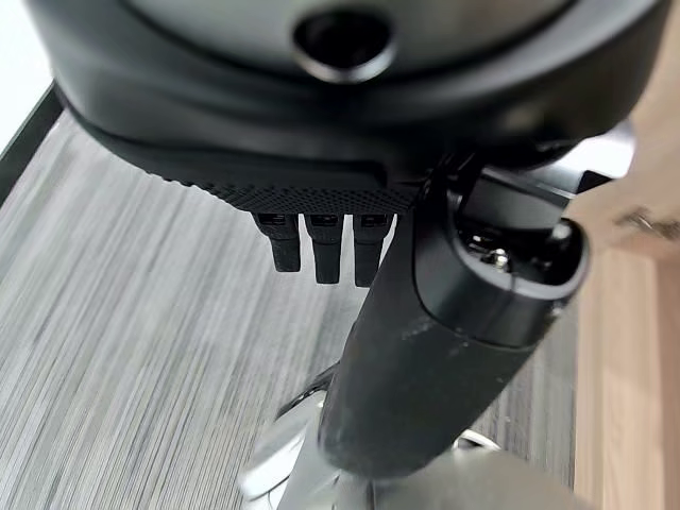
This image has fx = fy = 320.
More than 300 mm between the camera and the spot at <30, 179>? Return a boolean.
true
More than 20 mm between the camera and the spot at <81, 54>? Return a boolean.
true
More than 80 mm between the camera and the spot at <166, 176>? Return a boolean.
false
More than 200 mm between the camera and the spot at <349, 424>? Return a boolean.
false
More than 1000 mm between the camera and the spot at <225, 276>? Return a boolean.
false
